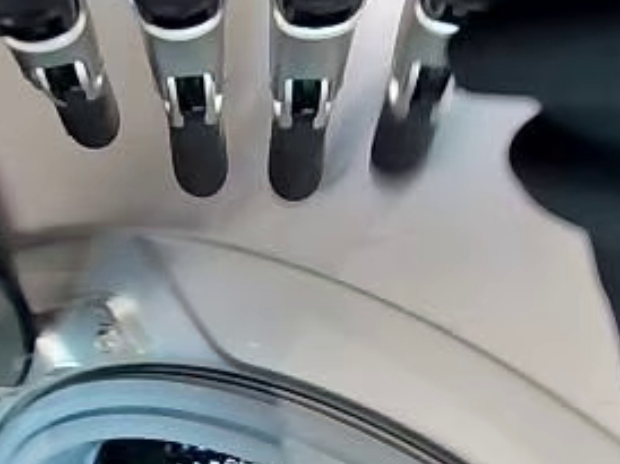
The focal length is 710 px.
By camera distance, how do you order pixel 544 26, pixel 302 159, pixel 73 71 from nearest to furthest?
pixel 544 26 < pixel 73 71 < pixel 302 159

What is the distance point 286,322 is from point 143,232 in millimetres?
55

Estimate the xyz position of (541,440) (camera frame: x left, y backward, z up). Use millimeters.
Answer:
(-61, -184, -55)

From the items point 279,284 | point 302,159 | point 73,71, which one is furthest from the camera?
point 279,284

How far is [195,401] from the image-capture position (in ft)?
0.780

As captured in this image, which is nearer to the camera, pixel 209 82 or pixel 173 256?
pixel 209 82

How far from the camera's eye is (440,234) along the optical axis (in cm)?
18.1

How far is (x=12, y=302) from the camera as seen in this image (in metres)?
0.168

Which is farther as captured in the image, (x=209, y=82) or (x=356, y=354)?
(x=356, y=354)

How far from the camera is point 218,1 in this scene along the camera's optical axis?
0.117 meters

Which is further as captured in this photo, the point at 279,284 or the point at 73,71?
the point at 279,284

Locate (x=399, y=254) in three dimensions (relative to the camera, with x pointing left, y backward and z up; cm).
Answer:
(-2.3, -18.7, -0.6)

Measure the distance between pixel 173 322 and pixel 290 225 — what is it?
0.061m

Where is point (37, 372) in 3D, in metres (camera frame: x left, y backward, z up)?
(0.107, -0.264, -0.055)

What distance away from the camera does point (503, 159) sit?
169mm

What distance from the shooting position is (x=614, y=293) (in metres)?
0.071

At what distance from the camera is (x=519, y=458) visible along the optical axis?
18.7 cm

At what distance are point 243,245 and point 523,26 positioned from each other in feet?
0.504

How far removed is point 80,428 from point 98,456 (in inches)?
2.60

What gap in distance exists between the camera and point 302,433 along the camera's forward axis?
0.722 ft

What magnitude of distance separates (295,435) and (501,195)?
10.1 cm

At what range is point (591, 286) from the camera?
0.168 metres

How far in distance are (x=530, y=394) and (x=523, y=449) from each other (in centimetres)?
1.6
